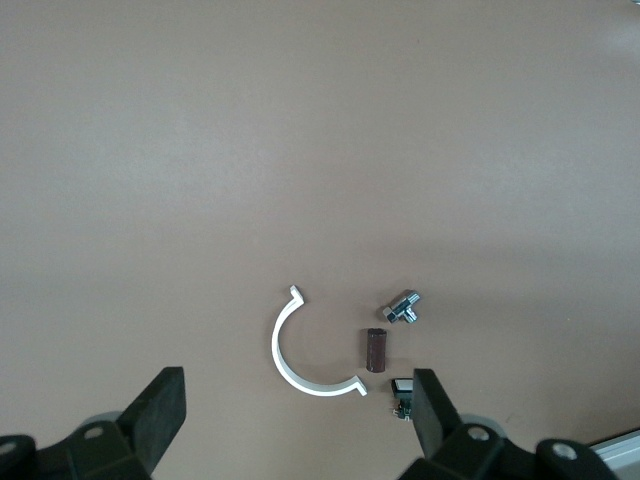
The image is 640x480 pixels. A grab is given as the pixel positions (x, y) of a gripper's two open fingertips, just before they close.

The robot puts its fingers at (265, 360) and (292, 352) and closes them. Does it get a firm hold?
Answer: Yes

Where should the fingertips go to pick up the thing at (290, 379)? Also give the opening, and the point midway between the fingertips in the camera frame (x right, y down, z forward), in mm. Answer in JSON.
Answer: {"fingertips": [[277, 373], [294, 362]], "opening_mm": 32, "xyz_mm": [-59, 193, 603]}

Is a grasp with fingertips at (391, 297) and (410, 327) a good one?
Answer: Yes

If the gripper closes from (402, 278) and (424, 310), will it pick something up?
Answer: Yes

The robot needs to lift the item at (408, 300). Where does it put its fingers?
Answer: [[393, 294], [415, 326]]

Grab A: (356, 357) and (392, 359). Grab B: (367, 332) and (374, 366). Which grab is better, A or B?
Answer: A

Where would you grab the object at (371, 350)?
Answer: [[360, 348], [390, 348]]

